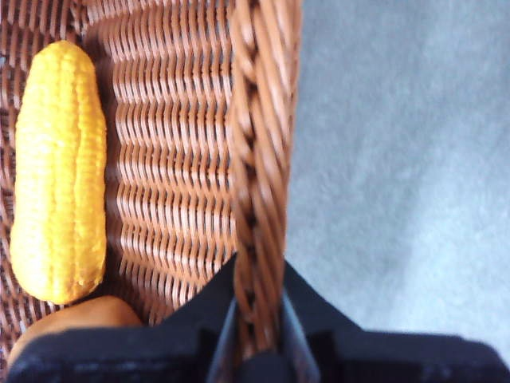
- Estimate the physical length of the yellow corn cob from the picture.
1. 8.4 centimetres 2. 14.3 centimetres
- 2.
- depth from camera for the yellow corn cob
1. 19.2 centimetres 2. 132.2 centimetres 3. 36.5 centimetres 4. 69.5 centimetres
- 1.
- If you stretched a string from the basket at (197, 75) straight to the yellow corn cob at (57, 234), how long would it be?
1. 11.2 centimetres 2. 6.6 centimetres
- 1.
